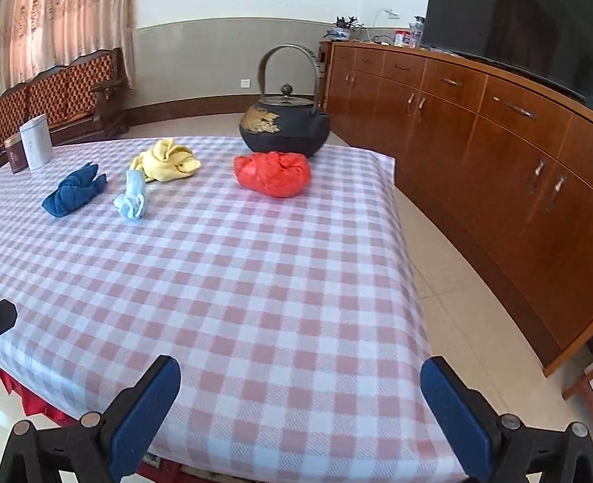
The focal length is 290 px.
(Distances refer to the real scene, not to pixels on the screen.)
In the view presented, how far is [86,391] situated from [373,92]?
180.6 cm

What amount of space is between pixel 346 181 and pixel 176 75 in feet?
8.43

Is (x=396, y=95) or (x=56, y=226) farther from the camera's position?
(x=396, y=95)

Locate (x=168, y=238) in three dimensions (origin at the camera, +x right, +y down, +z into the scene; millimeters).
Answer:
(-134, -5, 281)

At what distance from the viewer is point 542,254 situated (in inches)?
26.15

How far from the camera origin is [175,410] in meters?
0.14

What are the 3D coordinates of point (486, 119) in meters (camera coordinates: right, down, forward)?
(0.685, -0.471, 0.822)

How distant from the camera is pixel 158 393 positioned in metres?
0.08

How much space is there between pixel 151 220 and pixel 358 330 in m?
0.26

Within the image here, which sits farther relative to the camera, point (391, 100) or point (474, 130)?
point (391, 100)

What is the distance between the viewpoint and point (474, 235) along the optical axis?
3.194 ft

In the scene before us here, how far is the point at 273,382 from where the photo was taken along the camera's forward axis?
16.8 cm

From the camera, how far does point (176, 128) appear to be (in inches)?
86.16

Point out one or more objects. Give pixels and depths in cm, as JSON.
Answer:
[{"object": "long wooden sideboard", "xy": [507, 157], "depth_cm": 76.5}, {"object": "pale tiled floor", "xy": [461, 317], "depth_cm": 79.7}]

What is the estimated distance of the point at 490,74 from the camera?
739 millimetres

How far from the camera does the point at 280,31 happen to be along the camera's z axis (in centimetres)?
213.2

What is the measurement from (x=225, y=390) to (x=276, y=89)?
2827 mm

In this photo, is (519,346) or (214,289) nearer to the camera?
(214,289)
